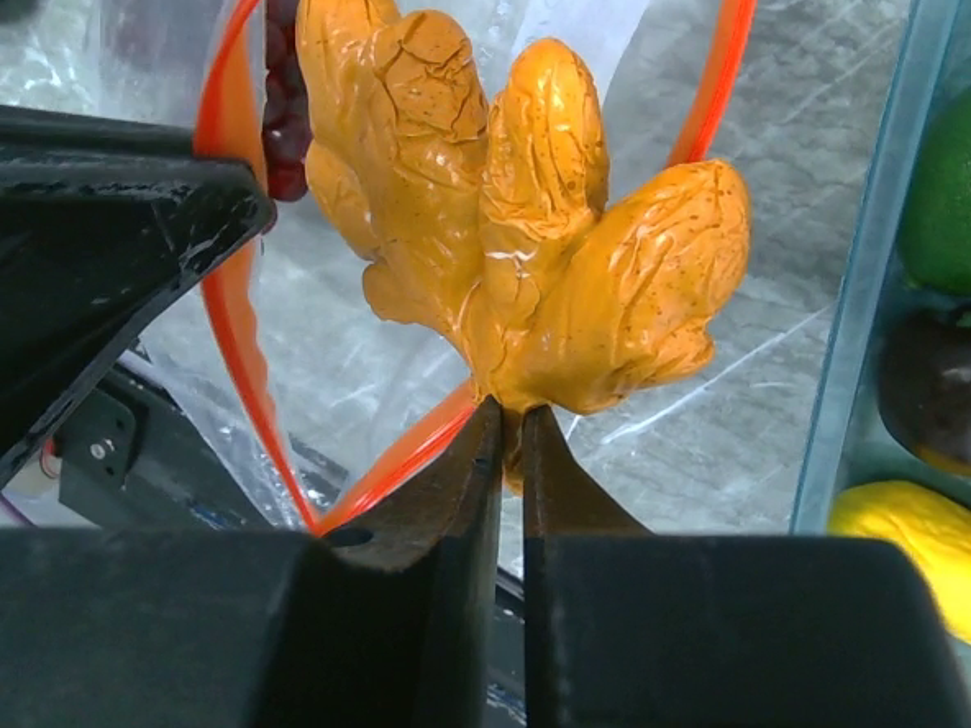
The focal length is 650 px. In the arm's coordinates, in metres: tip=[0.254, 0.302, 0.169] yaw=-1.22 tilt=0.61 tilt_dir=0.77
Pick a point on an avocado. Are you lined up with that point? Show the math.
Avocado: pixel (963, 373)
Spot straight below the gripper: (514, 417)
Offset right in the image ≈ 0.125 m
Offset up in the image ≈ -0.015 m (measured in the arm's xy plane; from this camera angle, the point appears above the landing spot)
Image right, in the arm's axes = (cos(yaw), sin(yaw)) = (cos(-1.22), sin(-1.22)) = (0.344, -0.939)
Image up, in the arm's axes = (-sin(yaw), cos(yaw)) = (0.939, 0.344)
Move = offset right × image right + offset up × image up = 0.125 × (0.344, -0.939) + (-0.015) × (0.939, 0.344) = (0.029, -0.123) m
Target = tip + move = (0.254, 0.302) + (0.029, -0.123) = (0.283, 0.179) m
Length of the move = √(0.029² + (-0.123)²) = 0.126 m
Lined up (within 0.02 m)? 0.126 ≥ 0.02, so no
